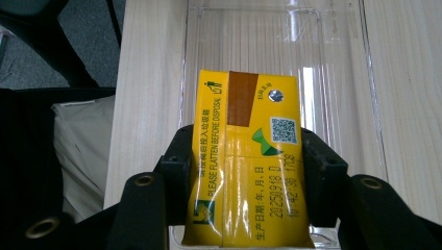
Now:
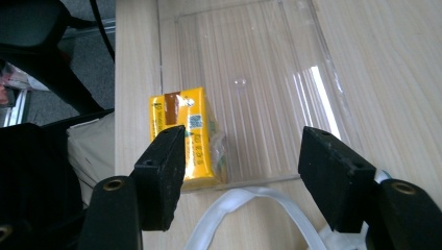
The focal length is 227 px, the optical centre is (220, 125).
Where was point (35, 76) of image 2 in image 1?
[23, 39]
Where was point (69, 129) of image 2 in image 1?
[58, 107]
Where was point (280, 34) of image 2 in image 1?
[311, 54]
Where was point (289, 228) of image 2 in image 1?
out of view
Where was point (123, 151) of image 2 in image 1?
[123, 155]
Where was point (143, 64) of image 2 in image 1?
[155, 57]
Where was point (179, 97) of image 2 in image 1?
moved
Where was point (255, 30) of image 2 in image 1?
[286, 43]
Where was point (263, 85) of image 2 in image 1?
hidden
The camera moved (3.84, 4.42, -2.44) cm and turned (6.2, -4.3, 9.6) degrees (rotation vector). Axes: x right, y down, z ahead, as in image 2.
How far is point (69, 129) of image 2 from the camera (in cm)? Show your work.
In image 1: (58, 107)
Lens distortion: small
Corrected for the turn = (58, 107) rotated by (-6.2, 4.3, -9.6) degrees = (83, 156)
Parallax in y = 156 - 129 = 27 px
Pixels from centre = 156 - 125 = 31 px
Depth = (focal length * move down - pixels from centre * move ahead) / parallax = (227 * 4.42 - 31 * (-2.44)) / 27 = (1003.34 - (-75.64)) / 27 = 1078.98 / 27 = 40.0 cm
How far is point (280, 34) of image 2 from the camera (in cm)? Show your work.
In image 1: (311, 54)
Lens distortion: small
Corrected for the turn = (311, 54) rotated by (-6.2, 4.3, -9.6) degrees = (317, 63)
Parallax in x = 317 - 280 = 37 px
Pixels from centre = 317 - 220 = 97 px
Depth = (focal length * move right - pixels from centre * move ahead) / parallax = (227 * 3.84 - 97 * (-2.44)) / 37 = (871.68 - (-236.68)) / 37 = 1108.36 / 37 = 30.0 cm
